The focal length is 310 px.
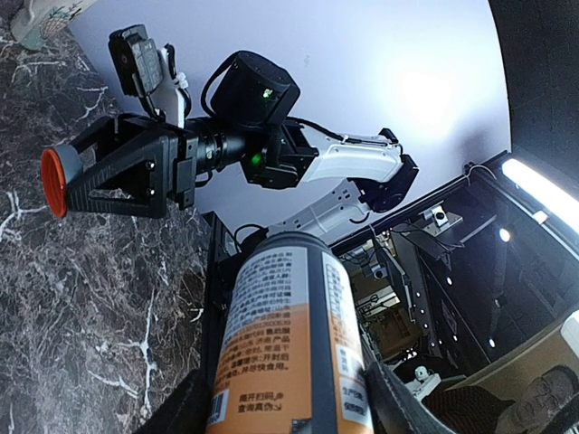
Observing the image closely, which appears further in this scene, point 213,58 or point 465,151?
point 465,151

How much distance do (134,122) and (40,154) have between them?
0.194 meters

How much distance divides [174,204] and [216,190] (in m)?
0.184

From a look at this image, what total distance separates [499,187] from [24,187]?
980 millimetres

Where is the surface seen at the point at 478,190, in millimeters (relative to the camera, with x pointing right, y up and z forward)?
(585, 83, 795)

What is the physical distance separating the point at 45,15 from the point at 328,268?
49.7 centimetres

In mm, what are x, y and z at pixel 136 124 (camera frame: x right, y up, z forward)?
(-117, 76, 224)

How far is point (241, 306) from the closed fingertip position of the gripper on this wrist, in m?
0.032

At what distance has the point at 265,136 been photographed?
0.324 m

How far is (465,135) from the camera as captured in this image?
30.30 inches

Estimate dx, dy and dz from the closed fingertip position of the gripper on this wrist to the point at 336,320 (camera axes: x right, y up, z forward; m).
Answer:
(0.016, 0.020, 0.006)

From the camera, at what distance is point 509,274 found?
344.4cm

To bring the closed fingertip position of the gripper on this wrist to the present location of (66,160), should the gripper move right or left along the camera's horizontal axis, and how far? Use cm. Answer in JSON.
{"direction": "left", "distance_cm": 15.0}

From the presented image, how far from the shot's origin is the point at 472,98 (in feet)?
2.316

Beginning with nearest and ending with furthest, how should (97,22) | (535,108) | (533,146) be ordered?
(97,22) → (535,108) → (533,146)

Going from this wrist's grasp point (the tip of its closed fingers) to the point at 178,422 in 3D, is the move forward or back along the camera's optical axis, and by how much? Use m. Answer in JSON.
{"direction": "back", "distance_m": 0.029}

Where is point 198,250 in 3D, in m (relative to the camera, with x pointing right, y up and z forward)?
(-0.171, -0.065, 0.624)

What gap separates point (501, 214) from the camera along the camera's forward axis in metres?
0.703

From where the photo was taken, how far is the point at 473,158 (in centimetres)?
81.7

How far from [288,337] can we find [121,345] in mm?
305

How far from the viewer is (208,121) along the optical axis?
290 millimetres

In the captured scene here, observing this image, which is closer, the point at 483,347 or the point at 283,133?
the point at 283,133

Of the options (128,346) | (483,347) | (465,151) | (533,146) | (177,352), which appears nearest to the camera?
(128,346)

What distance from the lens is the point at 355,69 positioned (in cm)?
65.0

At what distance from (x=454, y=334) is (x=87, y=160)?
21.060ft

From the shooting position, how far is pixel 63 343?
23.1cm

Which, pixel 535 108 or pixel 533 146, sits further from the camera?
pixel 533 146
